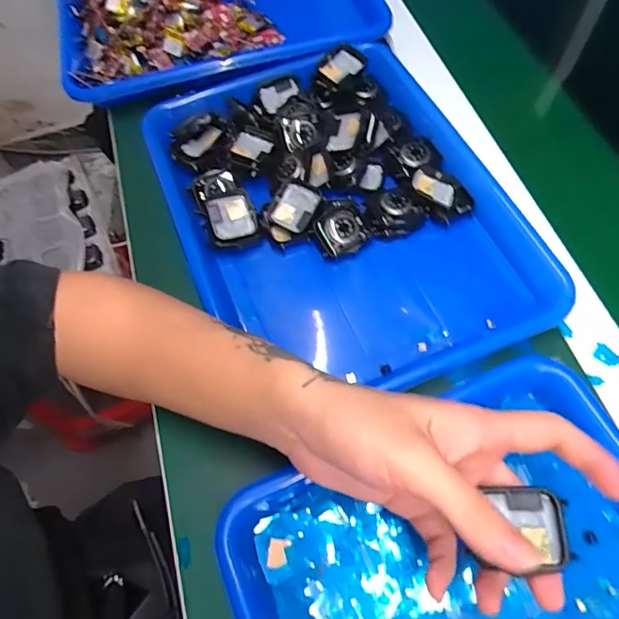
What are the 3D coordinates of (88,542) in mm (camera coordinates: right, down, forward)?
(-204, 215, 441)

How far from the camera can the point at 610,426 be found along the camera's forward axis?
0.299m

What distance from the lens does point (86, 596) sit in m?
0.387

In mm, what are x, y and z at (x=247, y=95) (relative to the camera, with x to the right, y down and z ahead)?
(-59, -205, 458)

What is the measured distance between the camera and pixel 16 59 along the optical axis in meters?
1.191

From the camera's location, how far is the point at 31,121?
1330mm

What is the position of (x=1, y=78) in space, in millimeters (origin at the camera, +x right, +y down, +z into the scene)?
(-788, -592, 1225)

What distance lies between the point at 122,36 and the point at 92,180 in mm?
418

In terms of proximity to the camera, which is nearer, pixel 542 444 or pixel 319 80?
pixel 542 444

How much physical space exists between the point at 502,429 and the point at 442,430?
0.032 metres

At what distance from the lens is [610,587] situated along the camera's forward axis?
0.907 feet

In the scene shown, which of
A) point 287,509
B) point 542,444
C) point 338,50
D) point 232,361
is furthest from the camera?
point 338,50

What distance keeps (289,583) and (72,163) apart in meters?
0.837

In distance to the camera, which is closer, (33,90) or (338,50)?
(338,50)

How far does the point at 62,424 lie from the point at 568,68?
115.7 centimetres

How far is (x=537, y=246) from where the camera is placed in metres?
0.360

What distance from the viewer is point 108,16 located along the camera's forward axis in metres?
0.498

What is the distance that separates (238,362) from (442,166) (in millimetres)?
258

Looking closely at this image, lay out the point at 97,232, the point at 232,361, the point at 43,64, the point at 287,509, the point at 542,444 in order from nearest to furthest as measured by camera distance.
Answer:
the point at 542,444
the point at 232,361
the point at 287,509
the point at 97,232
the point at 43,64

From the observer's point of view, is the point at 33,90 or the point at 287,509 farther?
the point at 33,90

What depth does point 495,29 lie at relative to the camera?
835 millimetres

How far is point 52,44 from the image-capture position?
1138 mm

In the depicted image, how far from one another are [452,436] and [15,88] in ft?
4.805
